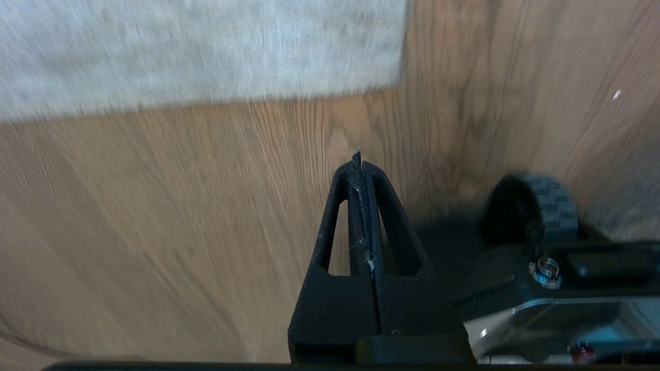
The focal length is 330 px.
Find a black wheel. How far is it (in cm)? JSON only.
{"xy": [530, 212], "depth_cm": 47.1}
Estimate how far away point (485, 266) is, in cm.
38.6
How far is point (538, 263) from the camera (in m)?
0.388
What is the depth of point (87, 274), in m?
0.662
